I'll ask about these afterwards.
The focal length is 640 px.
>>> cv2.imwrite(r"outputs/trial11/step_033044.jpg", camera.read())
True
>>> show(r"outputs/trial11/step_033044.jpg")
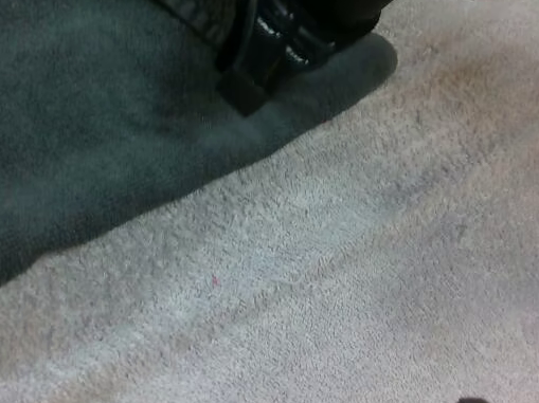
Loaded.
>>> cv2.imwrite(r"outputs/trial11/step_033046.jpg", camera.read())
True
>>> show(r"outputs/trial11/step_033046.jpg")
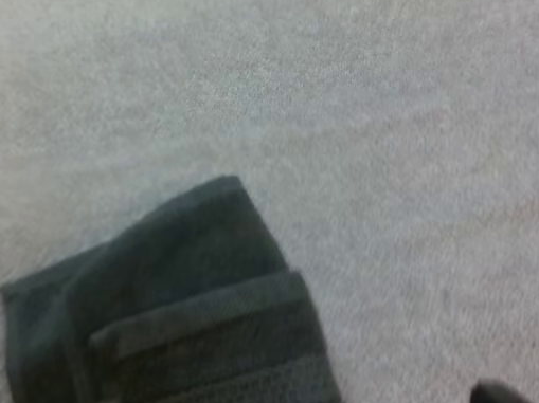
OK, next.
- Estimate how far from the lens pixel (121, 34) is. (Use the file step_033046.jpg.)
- ~0.327 metres
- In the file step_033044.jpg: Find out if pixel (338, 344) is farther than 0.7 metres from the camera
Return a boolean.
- False
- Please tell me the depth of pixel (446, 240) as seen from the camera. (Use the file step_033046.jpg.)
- ~0.316 metres
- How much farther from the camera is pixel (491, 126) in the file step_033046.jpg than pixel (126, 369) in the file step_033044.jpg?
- 0.046 metres
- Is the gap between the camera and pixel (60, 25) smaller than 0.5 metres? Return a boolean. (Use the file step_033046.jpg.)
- True
